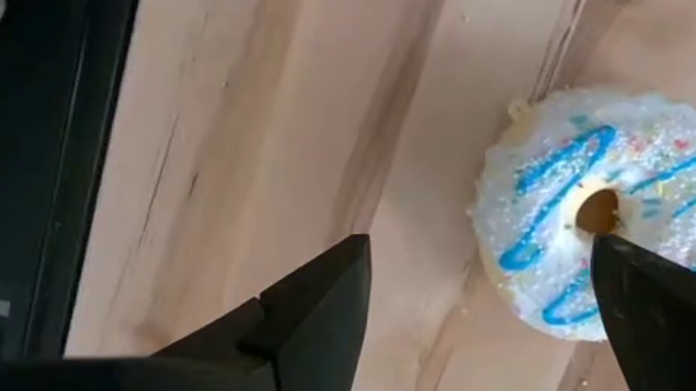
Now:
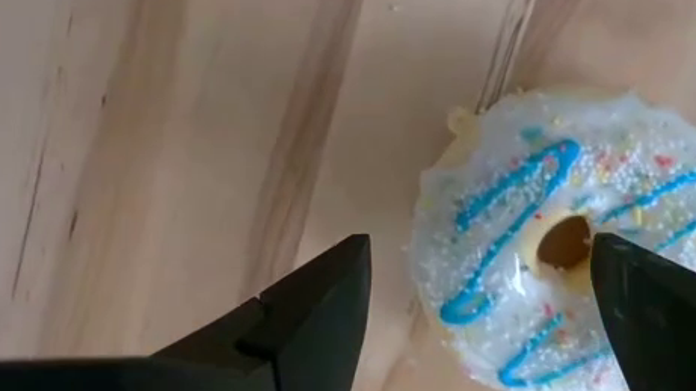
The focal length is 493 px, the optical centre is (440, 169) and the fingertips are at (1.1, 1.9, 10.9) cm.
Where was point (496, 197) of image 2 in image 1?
[549, 168]
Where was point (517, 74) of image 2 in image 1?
[563, 74]
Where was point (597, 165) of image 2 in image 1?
[629, 146]
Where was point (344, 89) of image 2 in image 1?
[421, 85]
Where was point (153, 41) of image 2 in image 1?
[270, 36]
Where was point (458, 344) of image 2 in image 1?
[512, 287]
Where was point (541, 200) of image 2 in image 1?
[584, 171]
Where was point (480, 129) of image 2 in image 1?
[536, 116]
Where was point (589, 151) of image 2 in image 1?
[623, 135]
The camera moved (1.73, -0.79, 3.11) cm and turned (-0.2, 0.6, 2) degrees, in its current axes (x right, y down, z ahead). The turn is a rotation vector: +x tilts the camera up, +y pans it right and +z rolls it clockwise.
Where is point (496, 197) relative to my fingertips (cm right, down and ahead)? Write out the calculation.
Match in image 1: (549, 168)
Lens distortion: small
With the camera's turn undone = (549, 168) rotated by (0.2, -0.6, -2) degrees = (543, 163)
Disparity in x = 543 - 496 = 47 px
Pixels from centre = 543 - 440 = 103 px
Depth = (focal length × move right - pixels from centre × move ahead) / disparity = (493 × 1.73 - 103 × 3.11) / 47 = (852.89 - 320.33) / 47 = 532.56 / 47 = 11.3 cm
Right of the camera = (x - centre x) × depth / focal length = (496 - 440) × 11.3 / 493 = 1.3 cm
Down from the camera = (y - centre y) × depth / focal length = (197 - 169) × 11.3 / 493 = 0.6 cm
Offset = (right, down, depth) - fingertips = (1.3, 0.6, 11.3) - (1.1, 1.9, 10.9) = (0.2, -1.3, 0.4) cm
Between the fingers? maybe
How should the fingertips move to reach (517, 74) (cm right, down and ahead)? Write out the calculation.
Match in image 1: (563, 74)
Lens distortion: small
With the camera's turn undone = (563, 74) rotated by (0.2, -0.6, -2) degrees = (554, 68)
Disparity in x = 554 - 517 = 37 px
Pixels from centre = 554 - 440 = 114 px
Depth = (focal length × move right - pixels from centre × move ahead) / disparity = (493 × 1.73 - 114 × 3.11) / 37 = (852.89 - 354.54) / 37 = 498.35 / 37 = 13.5 cm
Right of the camera = (x - centre x) × depth / focal length = (517 - 440) × 13.5 / 493 = 2.1 cm
Down from the camera = (y - centre y) × depth / focal length = (74 - 169) × 13.5 / 493 = -2.6 cm
Offset = (right, down, depth) - fingertips = (2.1, -2.6, 13.5) - (1.1, 1.9, 10.9) = (1.0, -4.5, 2.6) cm
Between the fingers? no
